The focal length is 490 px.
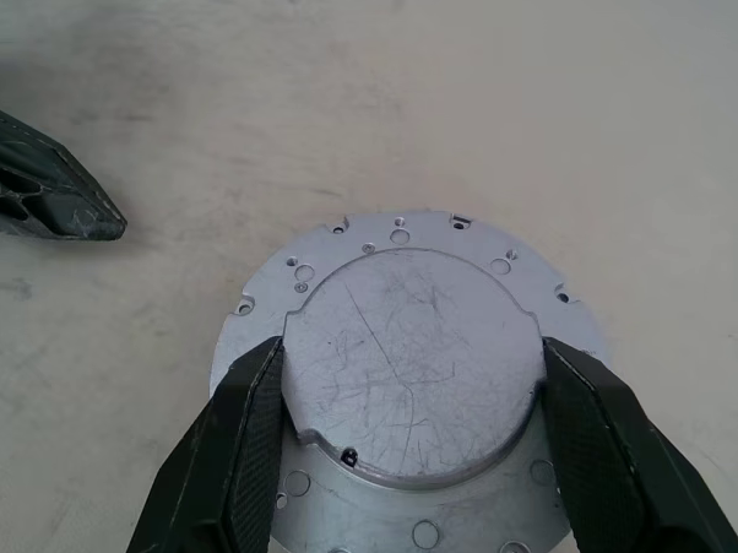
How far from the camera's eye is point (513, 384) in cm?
9.7

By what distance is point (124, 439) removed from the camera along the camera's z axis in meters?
0.122

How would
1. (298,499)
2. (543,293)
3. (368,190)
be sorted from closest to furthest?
(298,499)
(543,293)
(368,190)

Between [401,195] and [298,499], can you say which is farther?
[401,195]

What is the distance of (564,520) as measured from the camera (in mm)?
88

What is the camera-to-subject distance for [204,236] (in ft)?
0.527

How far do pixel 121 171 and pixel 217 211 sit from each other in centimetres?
3.9

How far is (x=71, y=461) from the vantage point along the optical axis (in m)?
0.118

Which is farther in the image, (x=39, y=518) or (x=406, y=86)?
(x=406, y=86)

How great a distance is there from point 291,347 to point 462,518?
47mm

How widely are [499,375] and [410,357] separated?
18 millimetres

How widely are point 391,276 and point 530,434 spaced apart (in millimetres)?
44

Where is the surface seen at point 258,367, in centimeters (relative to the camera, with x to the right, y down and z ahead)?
(-2.0, 1.6, 8.7)

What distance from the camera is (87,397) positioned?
0.127 meters

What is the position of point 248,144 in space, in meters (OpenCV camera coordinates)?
(-0.048, -0.052, 0.190)

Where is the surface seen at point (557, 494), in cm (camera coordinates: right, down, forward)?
(3.5, 4.1, 9.0)

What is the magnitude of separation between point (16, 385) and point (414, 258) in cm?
11.3

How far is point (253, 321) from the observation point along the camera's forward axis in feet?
0.358

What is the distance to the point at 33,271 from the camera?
14.8 cm

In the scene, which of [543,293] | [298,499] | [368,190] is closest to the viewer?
[298,499]

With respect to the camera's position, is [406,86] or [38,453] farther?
[406,86]

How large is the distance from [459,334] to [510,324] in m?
0.012

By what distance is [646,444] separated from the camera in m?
0.070
